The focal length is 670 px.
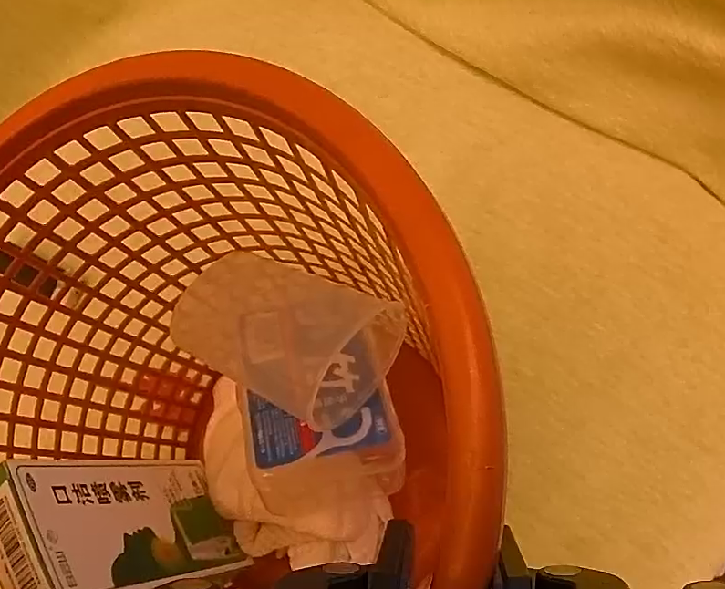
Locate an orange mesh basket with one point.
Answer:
(477, 338)

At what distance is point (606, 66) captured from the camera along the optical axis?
33.6cm

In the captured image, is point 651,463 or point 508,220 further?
point 508,220

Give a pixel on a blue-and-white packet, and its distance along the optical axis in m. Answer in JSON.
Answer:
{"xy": [275, 434], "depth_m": 0.204}

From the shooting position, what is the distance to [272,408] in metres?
0.207

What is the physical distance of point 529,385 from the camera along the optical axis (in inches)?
12.66

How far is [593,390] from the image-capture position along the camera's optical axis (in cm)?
31.6

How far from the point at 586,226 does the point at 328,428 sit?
0.219m

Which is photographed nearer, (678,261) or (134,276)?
(134,276)

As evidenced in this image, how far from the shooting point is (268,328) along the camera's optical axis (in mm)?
208

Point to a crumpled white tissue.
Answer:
(311, 521)

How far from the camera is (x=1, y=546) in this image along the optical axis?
0.171 metres

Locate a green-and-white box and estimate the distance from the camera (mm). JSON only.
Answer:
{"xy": [102, 529], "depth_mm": 188}

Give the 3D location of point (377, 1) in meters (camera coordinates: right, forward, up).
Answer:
(0.005, 0.450, 0.208)

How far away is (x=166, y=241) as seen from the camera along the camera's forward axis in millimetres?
214

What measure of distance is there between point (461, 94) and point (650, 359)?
197mm

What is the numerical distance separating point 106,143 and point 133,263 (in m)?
0.050

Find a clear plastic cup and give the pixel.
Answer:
(304, 338)

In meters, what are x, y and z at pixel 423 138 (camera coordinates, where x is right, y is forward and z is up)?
(0.034, 0.392, 0.093)

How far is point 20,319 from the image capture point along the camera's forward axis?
0.668ft

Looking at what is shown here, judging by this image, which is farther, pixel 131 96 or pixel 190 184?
pixel 190 184

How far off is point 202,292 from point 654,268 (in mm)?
239
